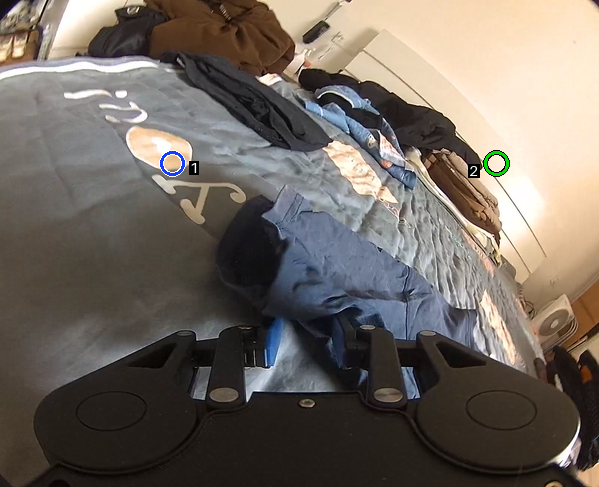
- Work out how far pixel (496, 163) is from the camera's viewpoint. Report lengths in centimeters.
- 125.9cm.
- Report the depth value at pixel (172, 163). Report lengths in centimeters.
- I'd say 20.0cm.
